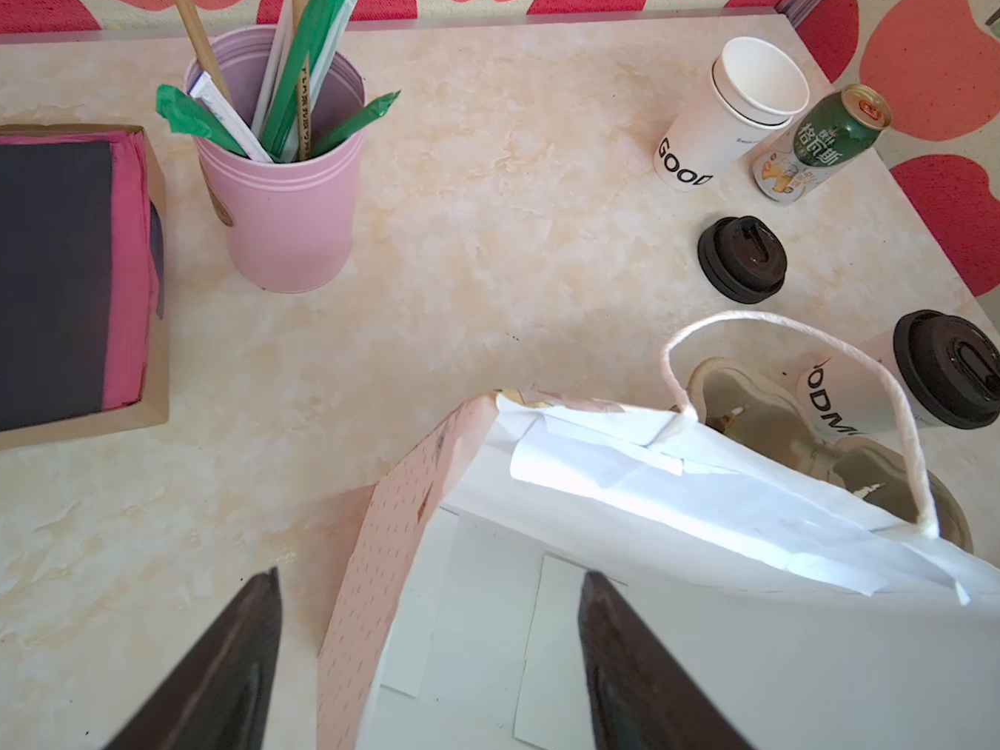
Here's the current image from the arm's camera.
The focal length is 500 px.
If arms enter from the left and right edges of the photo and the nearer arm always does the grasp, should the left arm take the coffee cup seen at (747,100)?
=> No.
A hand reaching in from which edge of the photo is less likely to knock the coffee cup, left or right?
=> Left.
